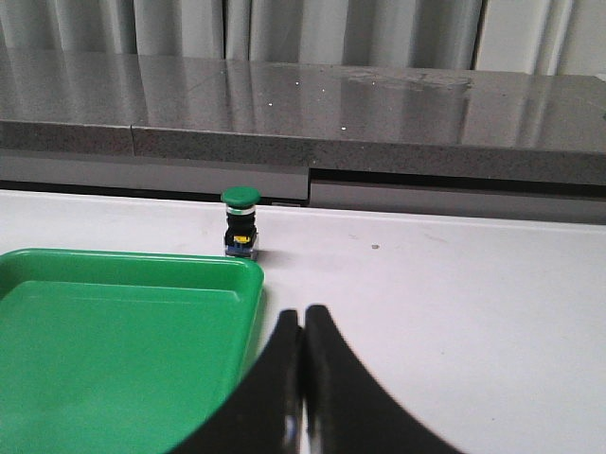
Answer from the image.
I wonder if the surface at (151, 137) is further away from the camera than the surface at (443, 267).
yep

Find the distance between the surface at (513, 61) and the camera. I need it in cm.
108.6

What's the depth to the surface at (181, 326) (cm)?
40.2

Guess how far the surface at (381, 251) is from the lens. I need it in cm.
52.4

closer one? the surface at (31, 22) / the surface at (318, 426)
surface at (318, 426)

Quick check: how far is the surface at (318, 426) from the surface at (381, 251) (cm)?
45.5

